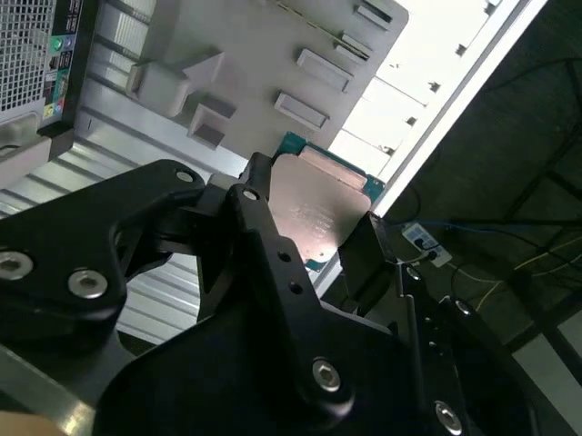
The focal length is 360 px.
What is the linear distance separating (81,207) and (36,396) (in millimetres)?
37

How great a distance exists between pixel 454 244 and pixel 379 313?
143.4cm

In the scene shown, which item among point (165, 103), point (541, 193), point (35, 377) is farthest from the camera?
point (541, 193)

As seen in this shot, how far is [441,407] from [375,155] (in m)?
0.363

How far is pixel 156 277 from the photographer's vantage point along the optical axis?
0.518 m

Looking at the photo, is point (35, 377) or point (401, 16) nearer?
point (35, 377)

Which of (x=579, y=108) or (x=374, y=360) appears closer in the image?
(x=374, y=360)

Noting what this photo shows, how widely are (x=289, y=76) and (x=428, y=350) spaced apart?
0.334m

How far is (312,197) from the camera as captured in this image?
0.466ft

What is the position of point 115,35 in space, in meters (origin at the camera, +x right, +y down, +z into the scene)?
(-0.176, -0.183, 0.360)

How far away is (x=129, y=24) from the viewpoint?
0.355 m

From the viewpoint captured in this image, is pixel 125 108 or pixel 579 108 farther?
pixel 579 108

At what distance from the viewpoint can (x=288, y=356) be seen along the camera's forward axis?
0.201ft

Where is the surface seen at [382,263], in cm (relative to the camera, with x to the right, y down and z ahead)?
(3.2, 1.7, 12.5)

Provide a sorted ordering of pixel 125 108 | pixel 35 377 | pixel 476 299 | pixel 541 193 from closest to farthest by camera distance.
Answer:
pixel 35 377 → pixel 125 108 → pixel 541 193 → pixel 476 299

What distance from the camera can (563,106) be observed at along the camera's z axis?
1141mm

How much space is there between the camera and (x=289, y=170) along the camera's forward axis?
137mm

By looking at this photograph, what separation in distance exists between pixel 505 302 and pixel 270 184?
174.7cm

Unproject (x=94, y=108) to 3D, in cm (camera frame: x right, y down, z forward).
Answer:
(-21.9, -12.1, 39.9)

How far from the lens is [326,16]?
0.337m

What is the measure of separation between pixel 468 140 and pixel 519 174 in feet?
0.780

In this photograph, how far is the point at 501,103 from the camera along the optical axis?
3.752ft

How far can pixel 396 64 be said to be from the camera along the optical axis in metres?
0.360
